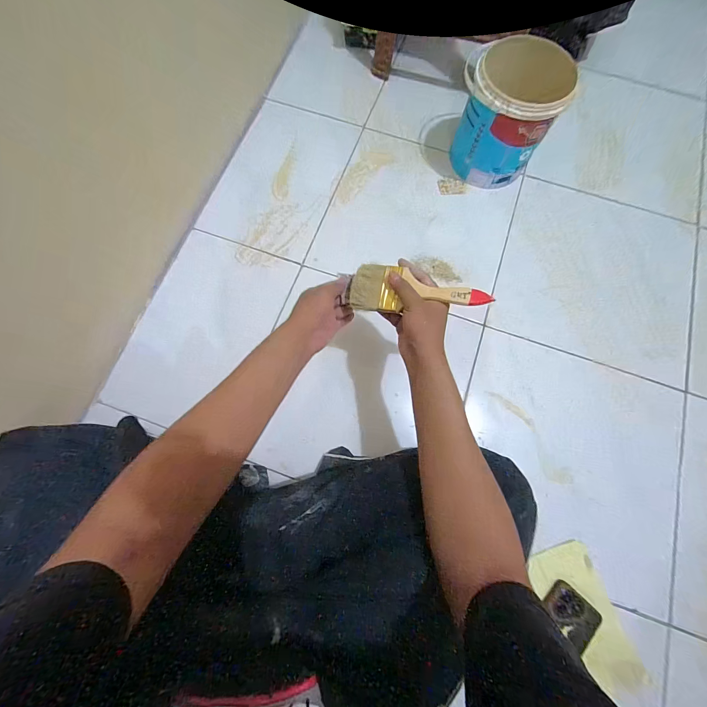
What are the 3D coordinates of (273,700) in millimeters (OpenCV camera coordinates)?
(-67, 290, 258)

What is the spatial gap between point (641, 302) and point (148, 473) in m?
0.884

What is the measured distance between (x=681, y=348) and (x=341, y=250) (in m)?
0.702

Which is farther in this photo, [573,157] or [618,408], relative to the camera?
[573,157]

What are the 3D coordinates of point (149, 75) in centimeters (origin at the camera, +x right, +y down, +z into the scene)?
(-37.4, -50.9, 56.5)

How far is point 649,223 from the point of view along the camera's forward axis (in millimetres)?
698

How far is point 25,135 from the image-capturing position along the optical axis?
407 mm

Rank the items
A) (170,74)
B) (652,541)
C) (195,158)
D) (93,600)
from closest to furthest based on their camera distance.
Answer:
(93,600)
(652,541)
(170,74)
(195,158)

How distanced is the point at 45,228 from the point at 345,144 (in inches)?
23.53

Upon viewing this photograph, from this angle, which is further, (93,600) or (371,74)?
(371,74)

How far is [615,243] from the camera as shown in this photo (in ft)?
2.222

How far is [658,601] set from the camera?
51.1 centimetres

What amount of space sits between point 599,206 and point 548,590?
773 millimetres

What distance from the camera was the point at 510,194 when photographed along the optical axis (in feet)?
2.320

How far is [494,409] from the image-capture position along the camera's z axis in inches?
22.95

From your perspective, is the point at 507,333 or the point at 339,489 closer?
the point at 339,489

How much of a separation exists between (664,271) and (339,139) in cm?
76.7

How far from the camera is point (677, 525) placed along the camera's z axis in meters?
0.541

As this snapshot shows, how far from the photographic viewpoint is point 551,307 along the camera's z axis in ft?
2.130

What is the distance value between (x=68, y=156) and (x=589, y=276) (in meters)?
0.969

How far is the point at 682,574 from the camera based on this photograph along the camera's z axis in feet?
1.702

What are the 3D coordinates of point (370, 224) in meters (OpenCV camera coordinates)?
(0.037, -0.286, 0.686)

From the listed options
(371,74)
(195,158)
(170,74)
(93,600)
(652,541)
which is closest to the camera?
(93,600)
